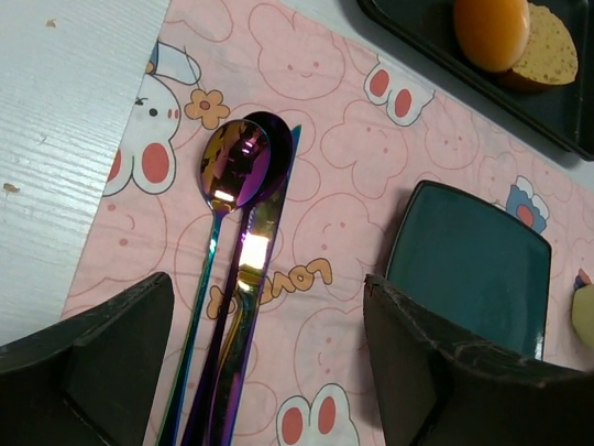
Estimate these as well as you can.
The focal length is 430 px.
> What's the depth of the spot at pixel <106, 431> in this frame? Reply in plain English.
Looks like 91 millimeters.
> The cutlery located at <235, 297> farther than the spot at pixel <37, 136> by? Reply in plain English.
That's about 41 millimeters.
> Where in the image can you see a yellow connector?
The camera can't see the yellow connector from here.
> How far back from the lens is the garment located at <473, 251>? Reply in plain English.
This photo doesn't show any garment.
